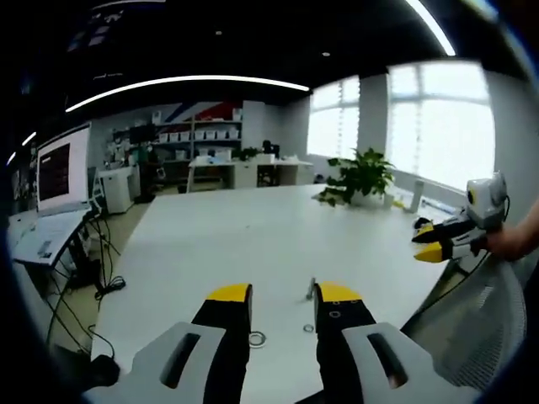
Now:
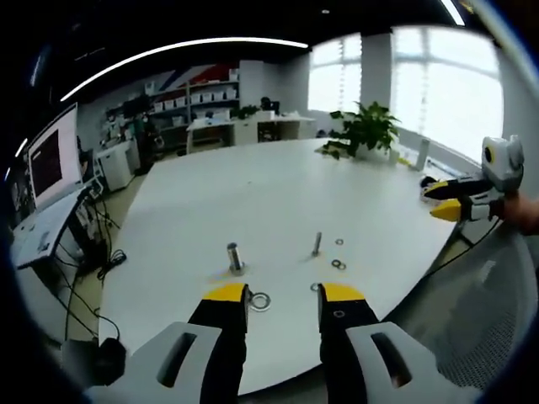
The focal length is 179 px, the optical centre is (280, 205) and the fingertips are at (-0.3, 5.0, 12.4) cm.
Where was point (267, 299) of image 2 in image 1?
[262, 337]
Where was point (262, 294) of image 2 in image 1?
[258, 332]
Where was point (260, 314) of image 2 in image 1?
[256, 349]
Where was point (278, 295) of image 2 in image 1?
[274, 333]
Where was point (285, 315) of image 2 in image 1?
[281, 351]
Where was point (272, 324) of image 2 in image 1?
[268, 359]
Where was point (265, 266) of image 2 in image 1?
[262, 306]
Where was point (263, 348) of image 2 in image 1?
[259, 379]
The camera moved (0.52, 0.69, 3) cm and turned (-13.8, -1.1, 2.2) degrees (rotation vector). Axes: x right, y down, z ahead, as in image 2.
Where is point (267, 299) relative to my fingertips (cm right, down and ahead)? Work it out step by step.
Match in image 1: (262, 337)
Lens distortion: too large to triangulate
Estimated depth ≈ 27.2 cm
Right of the camera ≈ -2.2 cm
Down from the camera ≈ 15.9 cm
Offset = (right, down, depth) − fingertips = (-2.2, 15.9, 27.2) − (-0.3, 5.0, 12.4) = (-1.9, 10.9, 14.8) cm
Would the fingertips close on that exact spot? no
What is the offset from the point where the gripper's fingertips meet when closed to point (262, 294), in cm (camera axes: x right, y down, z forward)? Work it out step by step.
Match in image 1: (258, 332)
Lens distortion: too large to triangulate
Estimated depth ≈ 28.0 cm
Right of the camera ≈ -3.1 cm
Down from the camera ≈ 15.3 cm
Offset = (right, down, depth) − fingertips = (-3.1, 15.3, 28.0) − (-0.3, 5.0, 12.4) = (-2.8, 10.3, 15.6) cm
Would the fingertips close on that exact spot? no
